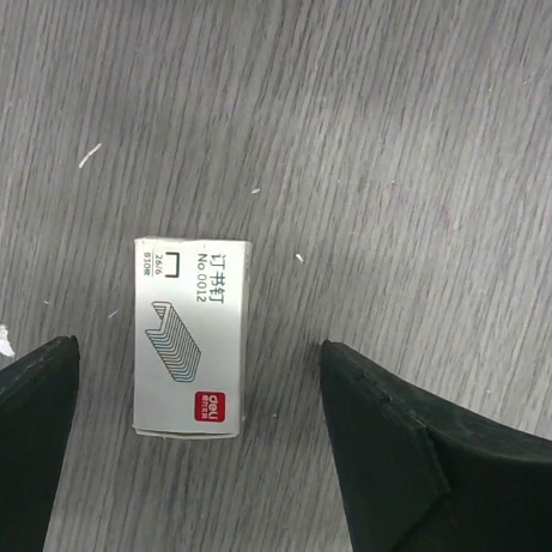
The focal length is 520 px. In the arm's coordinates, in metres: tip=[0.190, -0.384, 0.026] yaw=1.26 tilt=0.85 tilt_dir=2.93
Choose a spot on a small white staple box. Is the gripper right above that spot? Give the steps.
Small white staple box: pixel (190, 270)
Going straight down, the gripper lands at: (198, 352)
Error right in the image ≈ 0.000 m
Error up in the image ≈ 0.024 m
Image right, in the arm's axes = (cos(yaw), sin(yaw)) = (cos(1.26), sin(1.26)) = (0.306, 0.952)
Image up, in the arm's axes = (-sin(yaw), cos(yaw)) = (-0.952, 0.306)
Move = error right * image right + error up * image up = 0.000 * (0.306, 0.952) + 0.024 * (-0.952, 0.306) = (-0.023, 0.007) m
New position = tip + move = (0.190, -0.384) + (-0.023, 0.007) = (0.167, -0.377) m
Length of the move = sqrt((-0.023)^2 + 0.007^2) = 0.024 m
Lined up (within 0.02 m)? 0.024 >= 0.02, so no
